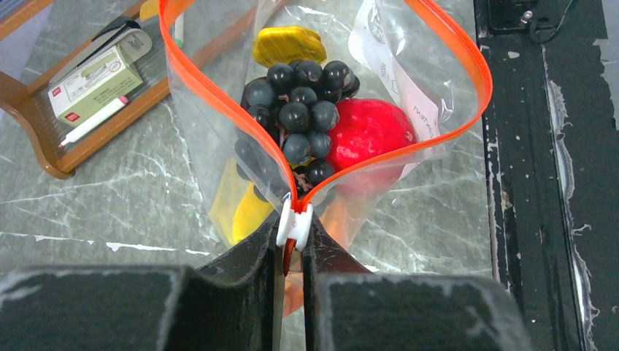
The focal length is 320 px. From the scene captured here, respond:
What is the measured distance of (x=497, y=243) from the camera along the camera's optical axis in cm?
29.2

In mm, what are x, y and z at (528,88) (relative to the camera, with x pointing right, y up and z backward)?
(232, 93, -329)

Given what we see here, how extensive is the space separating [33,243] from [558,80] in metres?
0.66

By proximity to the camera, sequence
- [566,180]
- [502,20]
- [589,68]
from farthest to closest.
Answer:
[502,20] → [589,68] → [566,180]

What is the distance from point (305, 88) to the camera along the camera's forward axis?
0.19 m

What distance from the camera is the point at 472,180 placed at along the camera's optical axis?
31.5 centimetres

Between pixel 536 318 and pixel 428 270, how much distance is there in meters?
0.09

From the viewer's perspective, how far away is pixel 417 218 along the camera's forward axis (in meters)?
0.32

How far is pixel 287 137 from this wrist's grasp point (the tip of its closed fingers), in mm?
52

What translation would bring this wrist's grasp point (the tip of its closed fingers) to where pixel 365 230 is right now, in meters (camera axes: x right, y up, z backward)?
(0.064, -0.037, -0.173)

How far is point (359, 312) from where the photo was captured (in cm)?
3.2

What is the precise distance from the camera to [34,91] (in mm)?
473

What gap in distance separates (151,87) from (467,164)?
41.9 cm

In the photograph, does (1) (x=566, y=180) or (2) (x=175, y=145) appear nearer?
(1) (x=566, y=180)

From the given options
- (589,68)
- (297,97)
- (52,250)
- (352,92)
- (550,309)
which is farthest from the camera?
(52,250)

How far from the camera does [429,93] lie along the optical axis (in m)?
0.19

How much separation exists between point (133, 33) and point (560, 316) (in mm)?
580

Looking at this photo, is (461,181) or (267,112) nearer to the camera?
(267,112)

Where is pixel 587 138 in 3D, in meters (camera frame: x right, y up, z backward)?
(0.267, 0.037, -0.299)

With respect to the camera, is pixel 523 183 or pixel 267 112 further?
pixel 523 183

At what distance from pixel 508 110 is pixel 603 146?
8.6 cm

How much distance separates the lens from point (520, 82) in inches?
13.15

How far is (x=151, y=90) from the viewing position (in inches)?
16.62

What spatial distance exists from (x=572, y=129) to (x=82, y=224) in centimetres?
57.0

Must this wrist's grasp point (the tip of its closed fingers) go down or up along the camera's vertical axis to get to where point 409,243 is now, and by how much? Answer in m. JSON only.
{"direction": "down", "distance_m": 0.047}

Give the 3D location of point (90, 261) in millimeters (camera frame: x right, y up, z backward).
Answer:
(-267, -103, -382)

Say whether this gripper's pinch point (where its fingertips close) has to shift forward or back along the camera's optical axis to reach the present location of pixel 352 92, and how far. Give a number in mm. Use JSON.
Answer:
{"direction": "forward", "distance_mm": 65}
